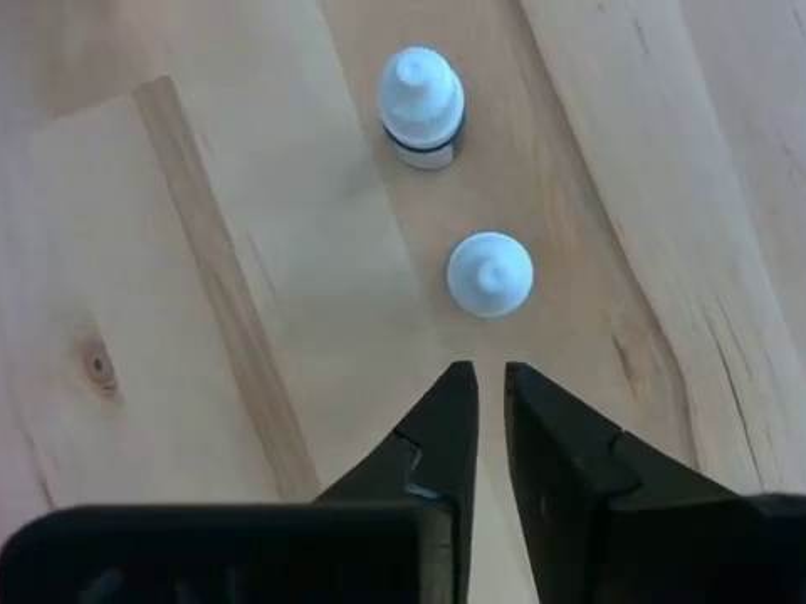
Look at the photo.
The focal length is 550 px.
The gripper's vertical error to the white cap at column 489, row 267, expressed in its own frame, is 1.6cm up.
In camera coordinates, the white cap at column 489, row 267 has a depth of 13.6cm.
